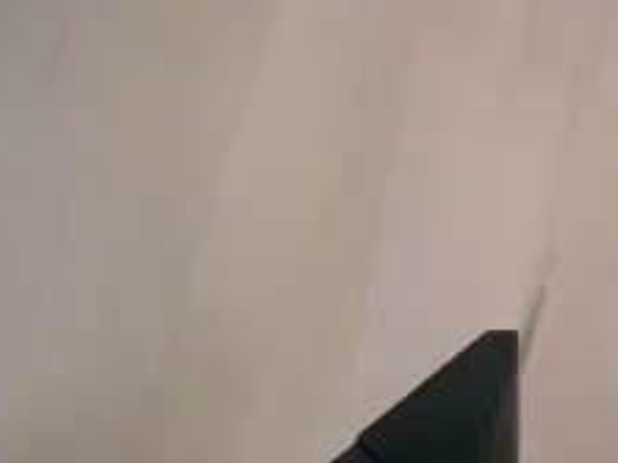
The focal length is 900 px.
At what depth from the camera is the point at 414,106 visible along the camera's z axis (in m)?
0.253

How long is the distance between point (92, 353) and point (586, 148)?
15.1cm

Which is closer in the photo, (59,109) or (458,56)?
(458,56)

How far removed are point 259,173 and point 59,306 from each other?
2.75 inches

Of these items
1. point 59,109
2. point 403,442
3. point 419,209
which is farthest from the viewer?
point 59,109

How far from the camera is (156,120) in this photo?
0.930 feet

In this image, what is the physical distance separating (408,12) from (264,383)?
4.41 inches

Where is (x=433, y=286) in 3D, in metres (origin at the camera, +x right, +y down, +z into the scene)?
(0.034, 0.015, 0.241)

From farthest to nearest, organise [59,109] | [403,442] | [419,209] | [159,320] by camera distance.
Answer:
[59,109] > [159,320] > [419,209] > [403,442]

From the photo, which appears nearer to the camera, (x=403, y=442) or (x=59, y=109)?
(x=403, y=442)

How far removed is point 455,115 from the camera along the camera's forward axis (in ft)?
0.812

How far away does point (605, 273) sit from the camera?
223 millimetres

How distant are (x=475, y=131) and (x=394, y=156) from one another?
0.024 metres

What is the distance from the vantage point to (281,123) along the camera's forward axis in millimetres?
268

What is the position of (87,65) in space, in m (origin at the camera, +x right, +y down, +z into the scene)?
(-0.065, -0.051, 0.297)

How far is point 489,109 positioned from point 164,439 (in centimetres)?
12.7

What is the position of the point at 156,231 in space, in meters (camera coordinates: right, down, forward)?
(-0.042, 0.000, 0.276)

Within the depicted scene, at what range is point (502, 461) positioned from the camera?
0.270 feet

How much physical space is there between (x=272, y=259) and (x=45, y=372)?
74mm

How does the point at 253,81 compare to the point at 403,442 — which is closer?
the point at 403,442

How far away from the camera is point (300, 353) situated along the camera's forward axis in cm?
25.2

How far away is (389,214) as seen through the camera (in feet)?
0.819

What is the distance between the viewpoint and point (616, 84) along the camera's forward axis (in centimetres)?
23.1
